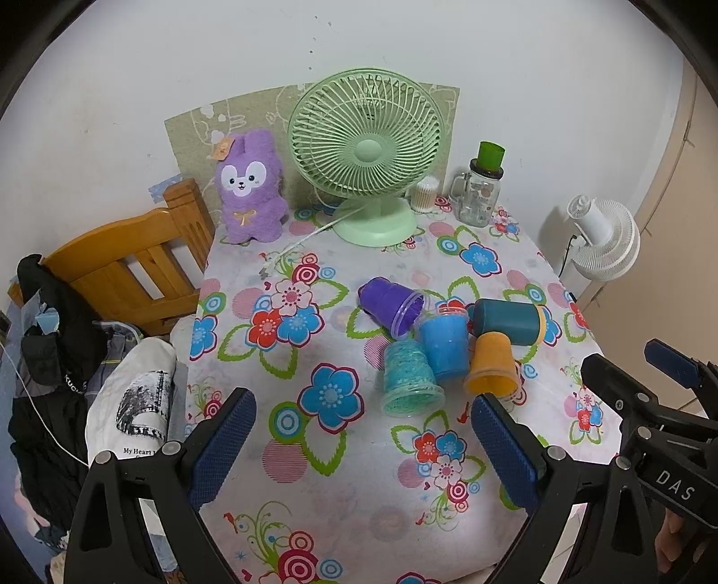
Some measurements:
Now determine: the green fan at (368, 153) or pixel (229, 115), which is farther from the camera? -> pixel (229, 115)
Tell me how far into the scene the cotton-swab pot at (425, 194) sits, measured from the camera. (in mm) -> roughly 543 millimetres
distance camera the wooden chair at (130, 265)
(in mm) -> roughly 554 millimetres
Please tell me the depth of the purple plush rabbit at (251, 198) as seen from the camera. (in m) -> roughly 0.446 metres
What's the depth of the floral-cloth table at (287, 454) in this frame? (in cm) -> roughly 30.4 centimetres
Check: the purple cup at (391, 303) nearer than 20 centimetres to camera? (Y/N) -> N
